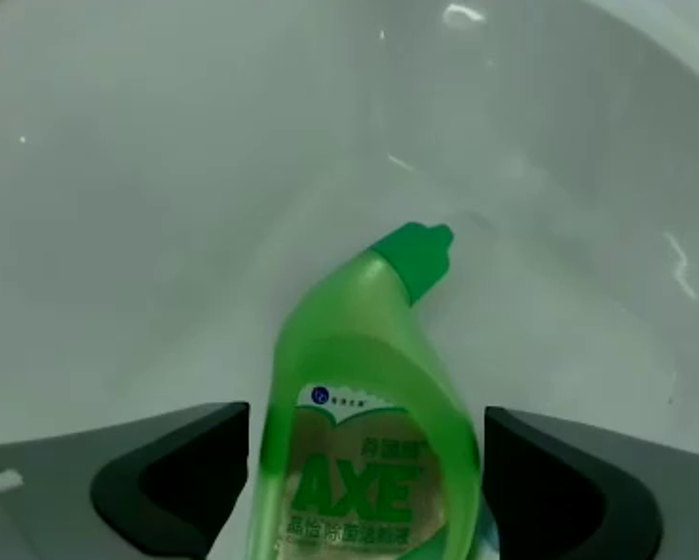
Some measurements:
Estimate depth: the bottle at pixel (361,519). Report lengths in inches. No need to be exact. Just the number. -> 3
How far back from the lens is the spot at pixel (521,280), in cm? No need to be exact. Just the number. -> 14
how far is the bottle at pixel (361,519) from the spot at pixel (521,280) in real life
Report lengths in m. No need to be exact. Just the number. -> 0.14
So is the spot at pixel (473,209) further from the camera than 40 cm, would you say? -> no
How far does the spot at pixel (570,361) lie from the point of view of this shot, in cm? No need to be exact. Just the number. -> 13
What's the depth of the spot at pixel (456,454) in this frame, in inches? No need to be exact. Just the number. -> 3
